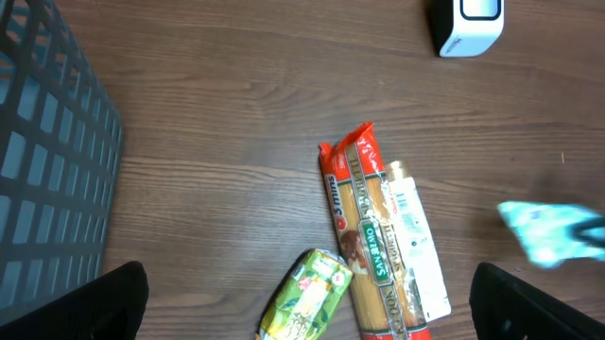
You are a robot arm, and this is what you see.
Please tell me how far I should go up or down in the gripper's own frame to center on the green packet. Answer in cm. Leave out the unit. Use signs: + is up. -22.7
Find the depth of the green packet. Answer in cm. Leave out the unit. 35.3
